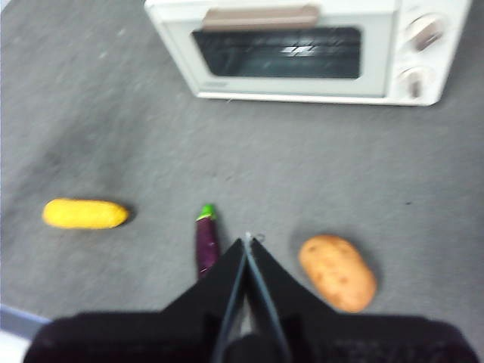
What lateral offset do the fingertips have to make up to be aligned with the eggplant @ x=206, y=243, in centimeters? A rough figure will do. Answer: About 5 cm to the left.
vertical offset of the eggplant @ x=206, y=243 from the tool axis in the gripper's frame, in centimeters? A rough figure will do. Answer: The gripper should go 16 cm down.
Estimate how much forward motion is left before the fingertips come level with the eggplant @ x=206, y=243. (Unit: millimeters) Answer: 265 mm ahead.
